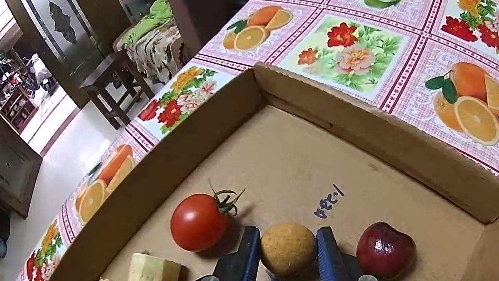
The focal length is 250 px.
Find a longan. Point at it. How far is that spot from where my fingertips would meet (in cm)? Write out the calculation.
Where the fingertips would meet: at (288, 238), depth ≈ 12.9 cm
Longan: at (288, 247), depth ≈ 11.2 cm
Ahead = object depth − fingertip depth = 11.2 − 12.9 = -1.7 cm
Right of the fingertips ≈ 0.0 cm
Down from the fingertips ≈ -0.1 cm
Total distance = √(ahead² + right² + down²) = √((-1.7)² + 0.0² + (-0.1)²) = 1.7 cm
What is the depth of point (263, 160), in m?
0.177
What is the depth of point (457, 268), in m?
0.112
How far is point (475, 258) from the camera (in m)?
0.109
